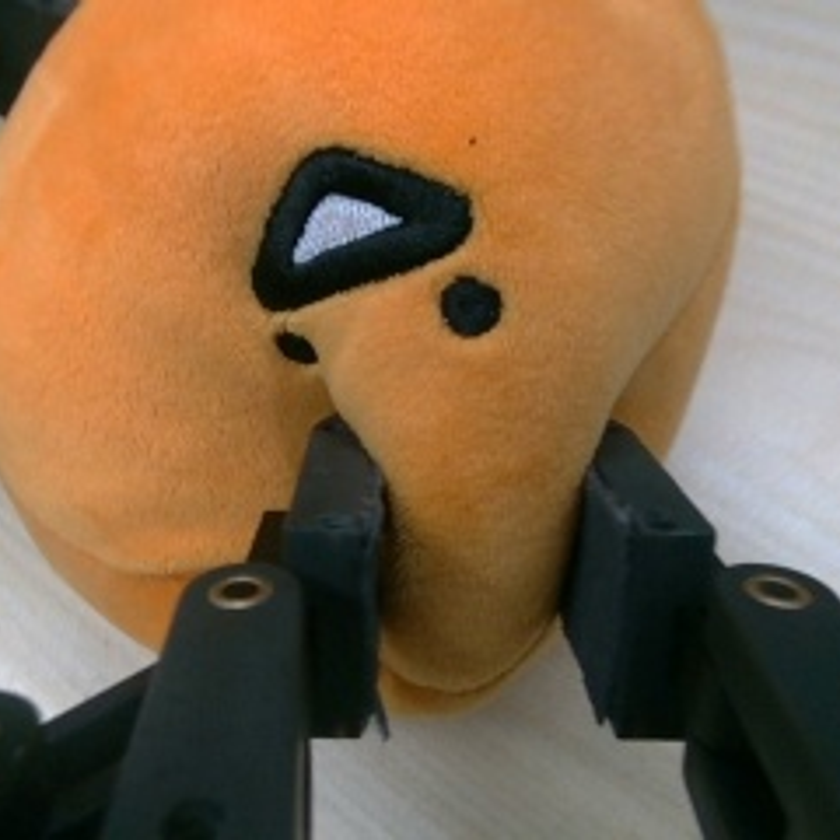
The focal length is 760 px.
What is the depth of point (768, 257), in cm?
17.6
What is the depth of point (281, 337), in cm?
8.1
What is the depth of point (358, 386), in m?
0.080
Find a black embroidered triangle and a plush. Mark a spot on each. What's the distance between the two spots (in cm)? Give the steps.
Black embroidered triangle: pixel (414, 222), depth ≈ 7.5 cm
Plush: pixel (362, 211), depth ≈ 7.5 cm
Difference across the image ≈ 0.5 cm
Depth difference = 7.5 − 7.5 = 0.0 cm
Total distance = √(difference across the image² + depth difference²) = √(0.5² + 0.0²) = 0.5 cm
